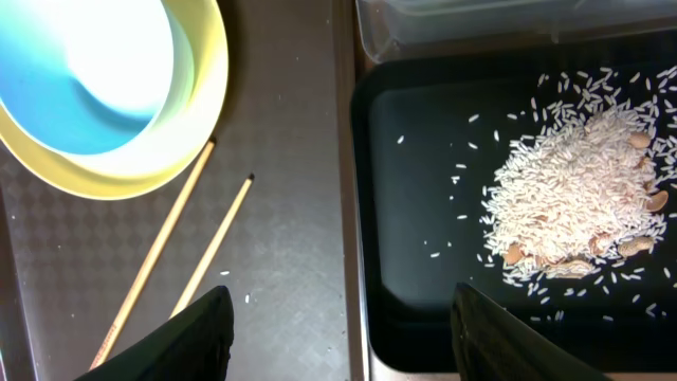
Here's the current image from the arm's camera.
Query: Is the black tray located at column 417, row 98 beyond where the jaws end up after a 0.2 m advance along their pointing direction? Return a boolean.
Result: False
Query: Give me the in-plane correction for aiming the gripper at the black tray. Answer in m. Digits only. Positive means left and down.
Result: -0.053, -0.031
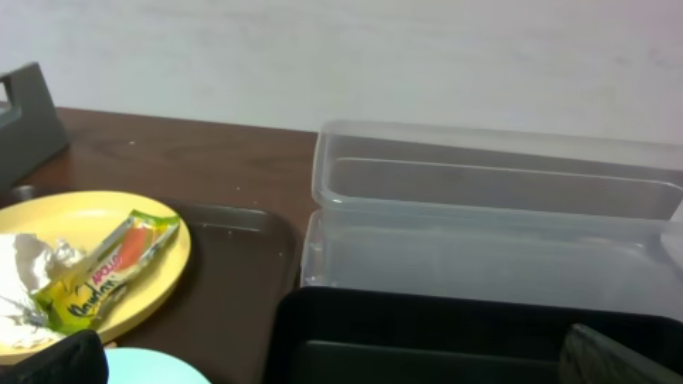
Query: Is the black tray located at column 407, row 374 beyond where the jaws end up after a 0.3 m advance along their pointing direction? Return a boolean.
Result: False
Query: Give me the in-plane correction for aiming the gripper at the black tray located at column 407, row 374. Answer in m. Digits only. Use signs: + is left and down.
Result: -0.052, +0.149
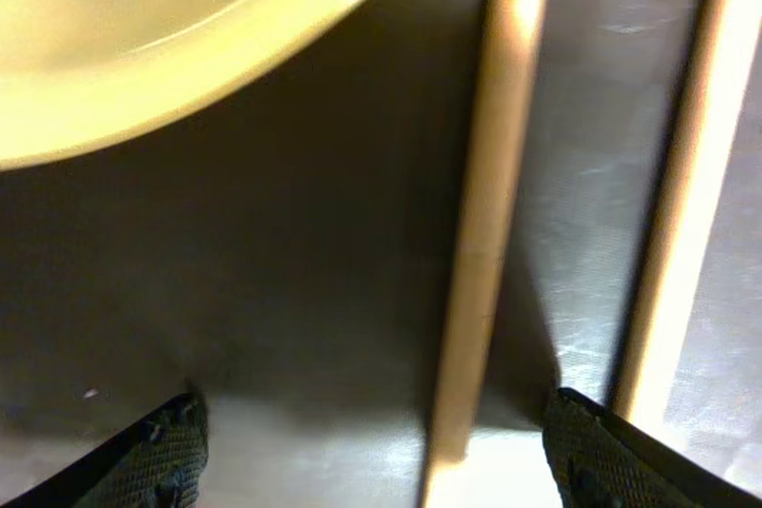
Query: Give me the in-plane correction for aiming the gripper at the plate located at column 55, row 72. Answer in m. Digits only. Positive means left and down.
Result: +0.051, -0.065
